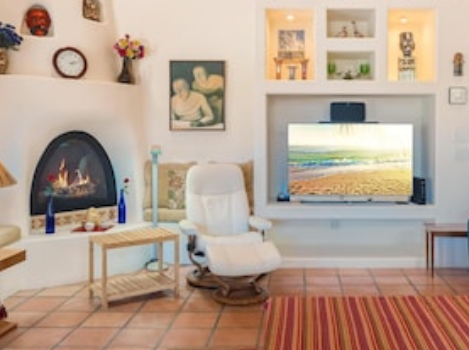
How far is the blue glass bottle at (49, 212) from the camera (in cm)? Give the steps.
Edge pixels: (50, 196), (50, 234)
Physical size ≈ 32.8 cm
Size in pixels = 234 - 196 = 38 px
Focal length ≈ 460 px
Depth = focal length * physical size / size in pixels = 460 * 32.8 / 38 = 397.1 cm
